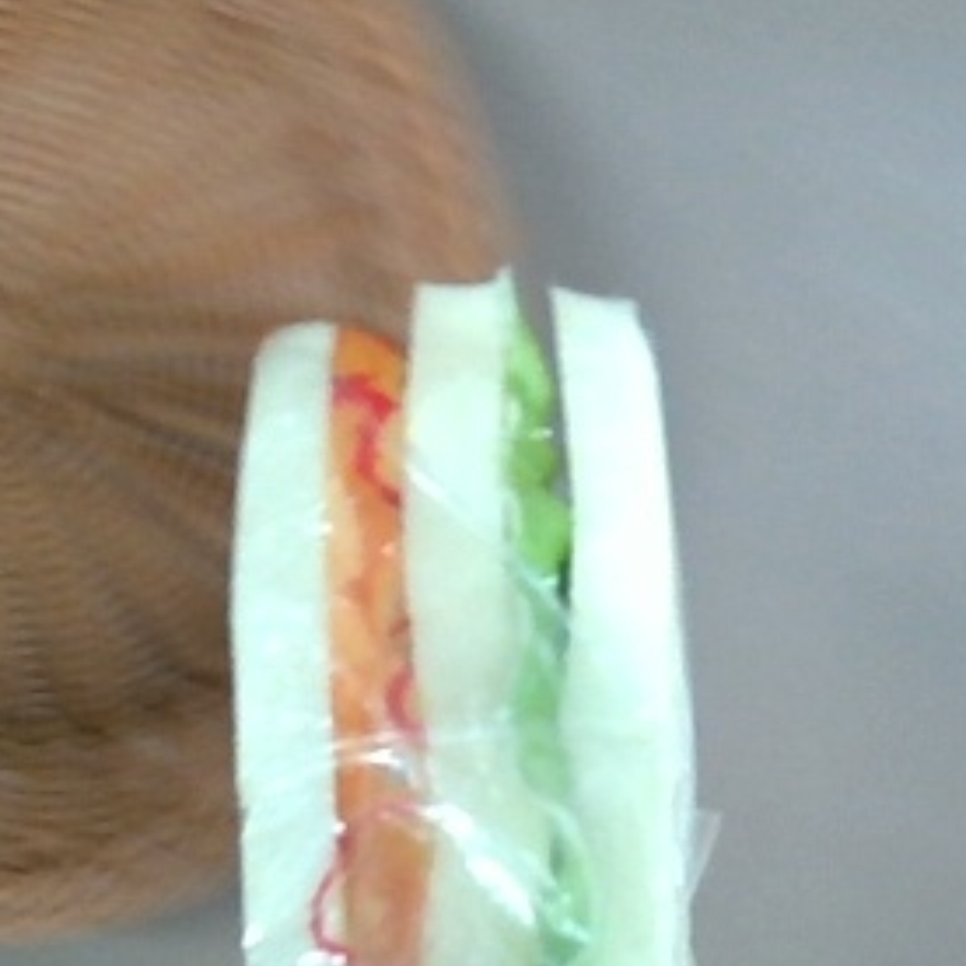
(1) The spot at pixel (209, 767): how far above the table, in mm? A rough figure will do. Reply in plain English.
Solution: Its height is 36 mm.
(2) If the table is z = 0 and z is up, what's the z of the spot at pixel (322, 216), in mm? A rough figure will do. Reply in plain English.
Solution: Its height is 18 mm.
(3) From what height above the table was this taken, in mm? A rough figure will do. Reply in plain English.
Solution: It's 376 mm up.
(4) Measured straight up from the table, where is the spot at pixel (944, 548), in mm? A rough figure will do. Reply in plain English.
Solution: It's 0 mm up.
